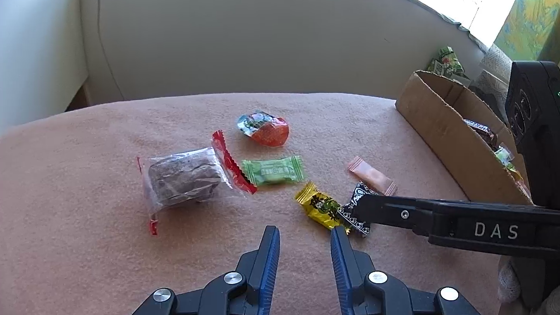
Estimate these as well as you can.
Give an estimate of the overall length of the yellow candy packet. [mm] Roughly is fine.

Around 39 mm, longest side.

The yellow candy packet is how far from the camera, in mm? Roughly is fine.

Roughly 167 mm from the viewpoint.

